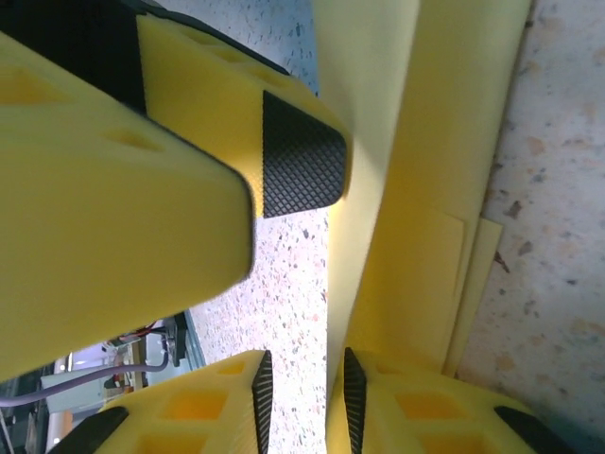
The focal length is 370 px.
measured depth of point column 253, row 55 - 4in
camera-to-point column 205, row 143 distance - 4in
depth reading for point column 468, row 129 - 3in
point-to-point distance point column 17, row 279–point column 253, row 55 - 3in
depth at point column 157, row 73 - 4in
